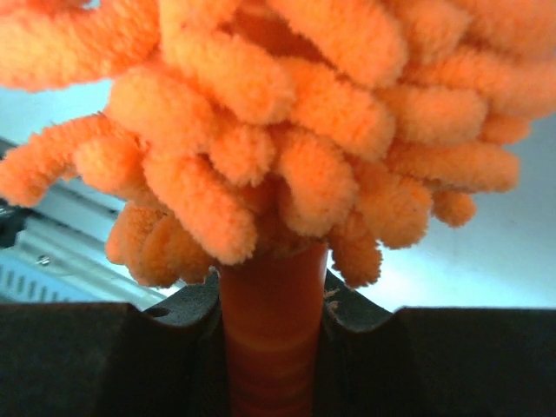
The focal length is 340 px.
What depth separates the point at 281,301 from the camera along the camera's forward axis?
0.244 feet

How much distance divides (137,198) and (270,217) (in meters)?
0.02

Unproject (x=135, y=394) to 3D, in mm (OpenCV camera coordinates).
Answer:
(-16, 20, 38)

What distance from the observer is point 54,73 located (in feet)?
0.17

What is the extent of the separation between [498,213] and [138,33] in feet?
0.77

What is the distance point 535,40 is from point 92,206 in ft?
0.93

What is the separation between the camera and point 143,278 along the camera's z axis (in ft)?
0.22

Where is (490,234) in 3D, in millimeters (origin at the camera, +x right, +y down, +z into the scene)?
(139, 15, 223)

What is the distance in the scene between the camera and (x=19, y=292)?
296mm

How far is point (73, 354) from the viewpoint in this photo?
0.107ft

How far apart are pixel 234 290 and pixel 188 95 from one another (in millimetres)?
43

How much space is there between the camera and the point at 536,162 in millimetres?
209

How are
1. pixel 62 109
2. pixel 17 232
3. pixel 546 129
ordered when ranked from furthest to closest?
pixel 17 232 > pixel 62 109 > pixel 546 129

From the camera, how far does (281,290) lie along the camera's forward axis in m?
0.07

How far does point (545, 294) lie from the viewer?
0.740 feet

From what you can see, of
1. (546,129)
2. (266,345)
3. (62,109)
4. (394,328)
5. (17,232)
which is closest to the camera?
(394,328)

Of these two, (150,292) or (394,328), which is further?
(150,292)

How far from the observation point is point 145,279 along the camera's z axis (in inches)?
2.65

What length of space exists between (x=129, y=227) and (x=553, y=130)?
244 mm

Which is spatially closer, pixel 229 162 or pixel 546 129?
pixel 229 162

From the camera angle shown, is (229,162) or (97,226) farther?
(97,226)

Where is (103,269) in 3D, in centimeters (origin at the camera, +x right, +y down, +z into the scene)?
(-14.0, 4.6, 27.7)

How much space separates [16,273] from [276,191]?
0.33 meters
